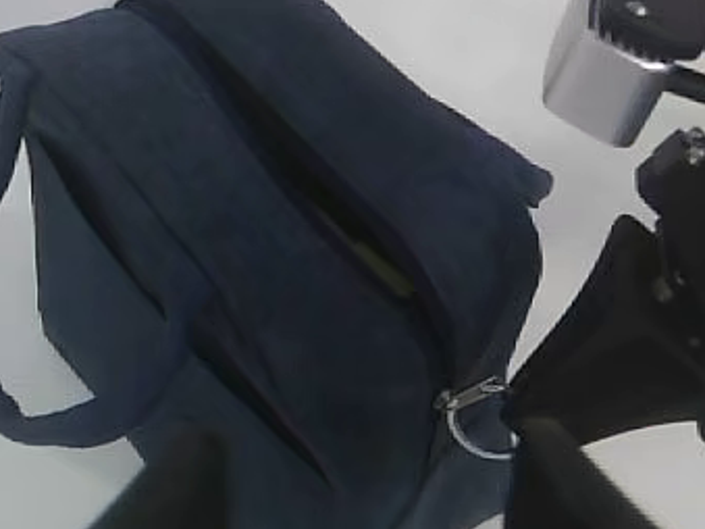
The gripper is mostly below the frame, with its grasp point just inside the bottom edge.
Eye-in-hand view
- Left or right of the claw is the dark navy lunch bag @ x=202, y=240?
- Left
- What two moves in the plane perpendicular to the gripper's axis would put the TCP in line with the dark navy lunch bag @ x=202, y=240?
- Left by 4.6 cm, down by 3.6 cm
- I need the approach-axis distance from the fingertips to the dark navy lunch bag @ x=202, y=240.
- 17.8 cm
